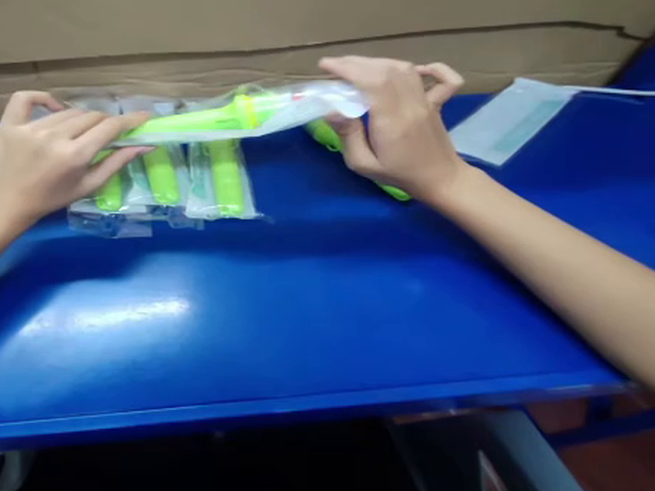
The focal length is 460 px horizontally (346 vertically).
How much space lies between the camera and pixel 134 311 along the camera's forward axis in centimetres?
30.2

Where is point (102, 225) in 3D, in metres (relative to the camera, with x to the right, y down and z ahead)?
(-0.174, -0.017, 0.332)

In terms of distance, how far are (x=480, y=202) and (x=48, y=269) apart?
0.31 meters

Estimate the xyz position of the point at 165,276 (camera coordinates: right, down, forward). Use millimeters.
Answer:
(-117, 32, 329)

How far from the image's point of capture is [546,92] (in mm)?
589

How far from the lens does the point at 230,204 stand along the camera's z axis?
362 millimetres

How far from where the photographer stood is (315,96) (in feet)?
0.94

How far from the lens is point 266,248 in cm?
36.6

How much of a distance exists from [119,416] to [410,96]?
305 mm

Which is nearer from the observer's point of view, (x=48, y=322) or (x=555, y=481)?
(x=48, y=322)

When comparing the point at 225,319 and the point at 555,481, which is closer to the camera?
the point at 225,319

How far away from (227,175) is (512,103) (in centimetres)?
36.3

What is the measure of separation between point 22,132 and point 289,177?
0.780 feet

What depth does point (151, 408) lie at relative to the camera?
0.27m

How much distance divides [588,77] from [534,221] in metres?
0.42

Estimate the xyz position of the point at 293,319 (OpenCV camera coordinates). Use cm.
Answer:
(-2.5, 6.3, 32.4)

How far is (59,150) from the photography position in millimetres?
238

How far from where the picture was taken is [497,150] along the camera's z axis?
0.50m

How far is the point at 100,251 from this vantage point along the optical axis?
0.33m

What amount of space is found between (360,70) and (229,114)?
88 mm
